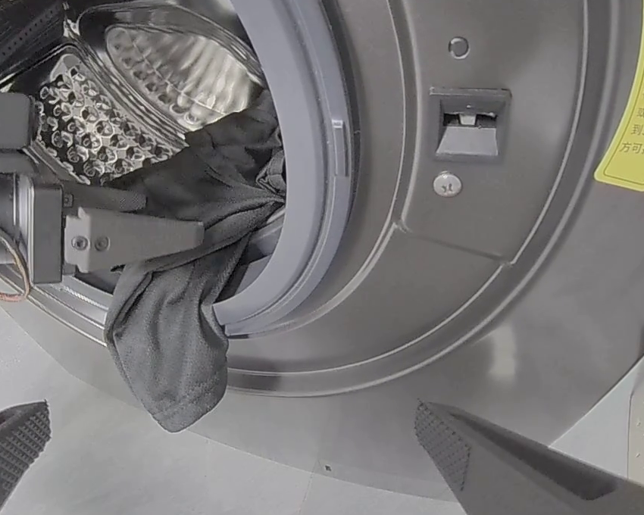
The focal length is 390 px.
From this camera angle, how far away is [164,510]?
17.38 inches

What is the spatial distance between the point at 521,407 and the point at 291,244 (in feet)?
0.521

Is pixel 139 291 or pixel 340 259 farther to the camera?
pixel 139 291

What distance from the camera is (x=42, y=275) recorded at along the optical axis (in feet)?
0.517

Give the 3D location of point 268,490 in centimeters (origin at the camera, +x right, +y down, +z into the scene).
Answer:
(-5.5, 29.5, 46.2)

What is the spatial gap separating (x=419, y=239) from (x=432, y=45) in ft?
0.219

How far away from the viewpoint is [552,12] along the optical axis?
0.075 meters

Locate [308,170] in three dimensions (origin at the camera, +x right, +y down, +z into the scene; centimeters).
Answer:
(-0.4, -2.8, 12.6)

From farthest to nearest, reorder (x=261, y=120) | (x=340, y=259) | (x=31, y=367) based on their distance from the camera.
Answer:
(x=31, y=367)
(x=261, y=120)
(x=340, y=259)

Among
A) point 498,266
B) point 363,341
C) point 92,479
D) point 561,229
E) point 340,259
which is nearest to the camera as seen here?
point 561,229

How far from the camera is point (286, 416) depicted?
31.6cm

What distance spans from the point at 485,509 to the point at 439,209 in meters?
0.085

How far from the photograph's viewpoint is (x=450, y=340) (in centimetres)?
17.6

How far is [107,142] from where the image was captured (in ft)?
1.468

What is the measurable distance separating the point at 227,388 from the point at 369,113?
25.9 cm

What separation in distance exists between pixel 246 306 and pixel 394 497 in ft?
1.247

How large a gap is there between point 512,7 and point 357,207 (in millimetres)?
77

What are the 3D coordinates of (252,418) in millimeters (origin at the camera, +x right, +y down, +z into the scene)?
(-59, 150, 351)

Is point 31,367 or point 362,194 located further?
point 31,367

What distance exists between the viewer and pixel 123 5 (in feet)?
1.210

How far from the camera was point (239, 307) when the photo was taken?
0.701 ft

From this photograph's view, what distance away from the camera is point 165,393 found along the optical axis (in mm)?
222

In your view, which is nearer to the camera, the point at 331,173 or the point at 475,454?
the point at 475,454
